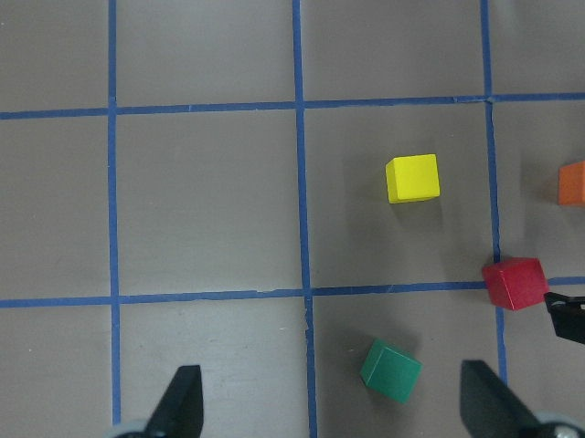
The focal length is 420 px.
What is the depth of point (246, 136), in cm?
53.9
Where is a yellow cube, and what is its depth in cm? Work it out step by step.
Position in the image: (411, 175)
Edges: (386, 181), (438, 176)
Size in the image = √((438 − 386)² + (181 − 176)²) = 52 px
True size ≈ 6.0 cm
Depth = focal length × true size ÷ size in the image = 420 × 6.0 ÷ 52 = 48.5 cm
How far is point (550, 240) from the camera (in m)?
0.538
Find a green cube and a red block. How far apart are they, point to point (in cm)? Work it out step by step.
Green cube: at (390, 371), depth ≈ 47.5 cm
Red block: at (516, 283), depth ≈ 48.3 cm
Difference across the image ≈ 17.6 cm
Depth difference = 48.3 − 47.5 = 0.8 cm
Distance = √(difference across the image² + depth difference²) = √(17.6² + 0.8²) = 17.6 cm
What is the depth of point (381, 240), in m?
0.534
